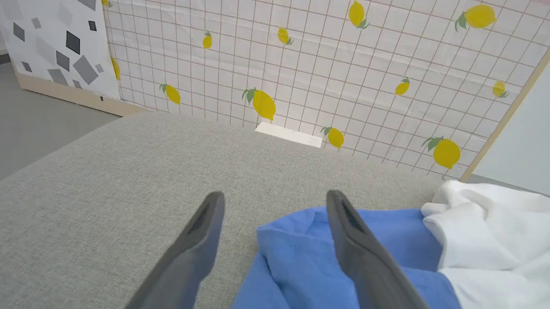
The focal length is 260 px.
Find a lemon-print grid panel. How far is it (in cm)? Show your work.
Location: (323, 69)
Edges: (118, 89), (523, 89)
Size in the image = 523 - 118 = 405 px
Real size ≈ 120.9 cm
Depth = focal length × real size / size in the image = 260 × 120.9 / 405 = 77.6 cm
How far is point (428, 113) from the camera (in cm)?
70.4
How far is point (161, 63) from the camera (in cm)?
83.6
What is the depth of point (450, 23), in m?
0.585
